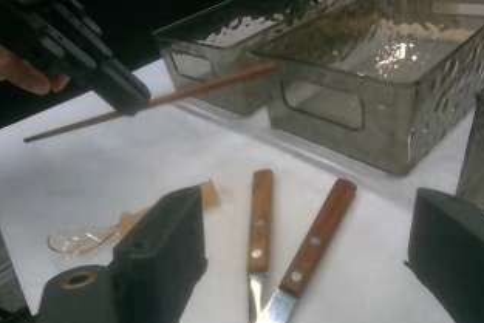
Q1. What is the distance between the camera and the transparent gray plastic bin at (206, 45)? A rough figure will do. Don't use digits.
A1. thirty-three centimetres

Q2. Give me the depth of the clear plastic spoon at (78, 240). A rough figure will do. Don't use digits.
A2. twenty-seven centimetres

